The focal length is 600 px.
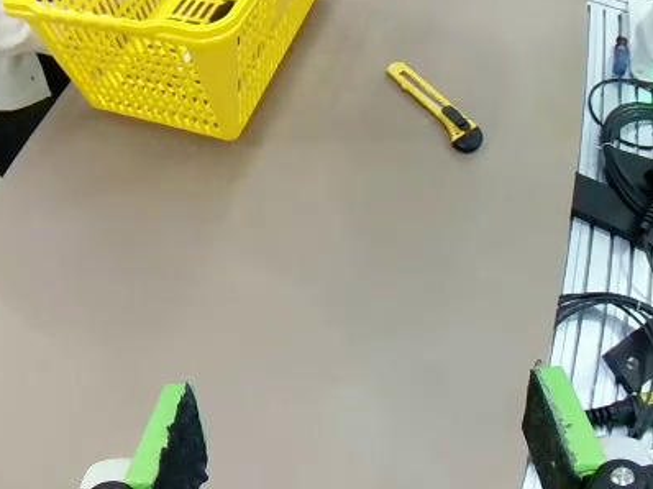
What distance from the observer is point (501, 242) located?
1.810 ft

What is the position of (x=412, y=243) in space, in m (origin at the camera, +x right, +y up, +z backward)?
(0.081, 0.000, -0.554)

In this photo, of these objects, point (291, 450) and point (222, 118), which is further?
point (222, 118)

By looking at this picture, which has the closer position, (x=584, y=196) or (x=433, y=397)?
(x=433, y=397)

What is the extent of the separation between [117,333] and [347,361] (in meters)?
0.209

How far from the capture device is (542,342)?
1.652 feet

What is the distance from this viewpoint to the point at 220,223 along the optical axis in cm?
56.8

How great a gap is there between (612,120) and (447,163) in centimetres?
37.3

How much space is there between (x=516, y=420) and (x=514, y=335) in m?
0.078

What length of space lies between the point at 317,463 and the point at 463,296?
0.647 ft

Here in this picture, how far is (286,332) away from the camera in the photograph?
0.515 metres

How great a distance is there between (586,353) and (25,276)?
2.029 feet

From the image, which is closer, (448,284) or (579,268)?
(448,284)

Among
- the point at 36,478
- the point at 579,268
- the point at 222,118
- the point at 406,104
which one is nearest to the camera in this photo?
the point at 36,478

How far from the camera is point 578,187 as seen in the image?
28.86 inches

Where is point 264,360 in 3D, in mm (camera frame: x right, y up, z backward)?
(-53, -100, -504)

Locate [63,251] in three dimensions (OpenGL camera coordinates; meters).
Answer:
(-0.263, -0.010, -0.555)

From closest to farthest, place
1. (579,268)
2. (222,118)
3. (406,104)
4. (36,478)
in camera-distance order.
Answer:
(36,478) → (222,118) → (406,104) → (579,268)

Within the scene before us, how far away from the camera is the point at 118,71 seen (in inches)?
20.77

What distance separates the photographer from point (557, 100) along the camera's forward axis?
63.7cm

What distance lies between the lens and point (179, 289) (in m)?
0.536

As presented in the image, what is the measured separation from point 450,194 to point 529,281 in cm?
11.7

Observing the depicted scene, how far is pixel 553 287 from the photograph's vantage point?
0.528 metres
